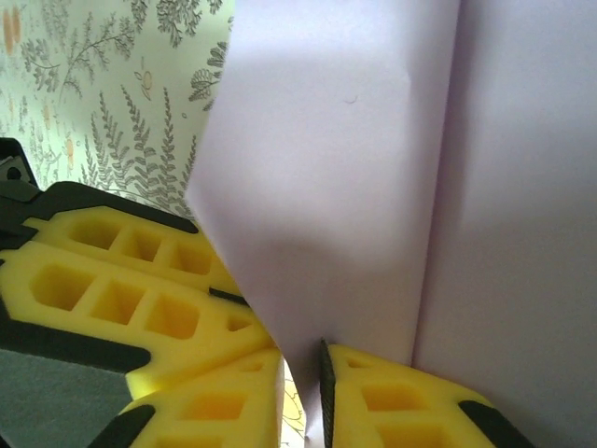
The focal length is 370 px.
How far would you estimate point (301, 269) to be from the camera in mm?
79

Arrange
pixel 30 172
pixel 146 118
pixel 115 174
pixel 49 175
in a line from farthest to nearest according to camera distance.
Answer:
pixel 49 175 → pixel 115 174 → pixel 146 118 → pixel 30 172

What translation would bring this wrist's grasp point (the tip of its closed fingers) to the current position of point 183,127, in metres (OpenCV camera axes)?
(-0.045, -0.072, 0.042)

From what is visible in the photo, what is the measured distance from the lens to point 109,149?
0.624 ft

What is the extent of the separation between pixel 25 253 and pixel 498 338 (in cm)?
9.6

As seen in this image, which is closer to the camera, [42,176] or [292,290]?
[292,290]

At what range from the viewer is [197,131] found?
5.08 inches

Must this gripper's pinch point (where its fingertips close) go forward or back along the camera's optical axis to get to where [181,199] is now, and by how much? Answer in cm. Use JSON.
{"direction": "forward", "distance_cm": 5.0}

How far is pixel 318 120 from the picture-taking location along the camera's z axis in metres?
0.07

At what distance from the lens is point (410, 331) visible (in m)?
0.08

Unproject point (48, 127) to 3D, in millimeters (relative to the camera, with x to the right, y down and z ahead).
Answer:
(-190, -72, 271)

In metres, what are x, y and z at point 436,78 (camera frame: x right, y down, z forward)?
(0.024, -0.026, 0.064)

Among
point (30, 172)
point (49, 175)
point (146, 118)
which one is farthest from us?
point (49, 175)

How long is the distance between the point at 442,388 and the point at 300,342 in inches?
1.23

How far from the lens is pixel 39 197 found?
9.0 cm

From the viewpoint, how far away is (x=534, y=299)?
62 mm

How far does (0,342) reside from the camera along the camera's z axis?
0.201ft

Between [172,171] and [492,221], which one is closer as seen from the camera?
[492,221]

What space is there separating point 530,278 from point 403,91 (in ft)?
0.13

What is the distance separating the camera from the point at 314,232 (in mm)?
76

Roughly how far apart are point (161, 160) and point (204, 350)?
0.325 ft

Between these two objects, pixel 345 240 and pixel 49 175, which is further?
pixel 49 175

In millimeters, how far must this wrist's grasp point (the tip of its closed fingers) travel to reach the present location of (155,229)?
53

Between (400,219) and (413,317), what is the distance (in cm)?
2.2

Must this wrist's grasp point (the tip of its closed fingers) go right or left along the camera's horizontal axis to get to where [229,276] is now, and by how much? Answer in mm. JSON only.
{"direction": "left", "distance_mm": 20}

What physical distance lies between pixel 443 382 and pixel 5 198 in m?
0.10

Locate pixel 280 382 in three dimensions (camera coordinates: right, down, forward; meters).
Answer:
(-0.005, 0.034, 0.078)
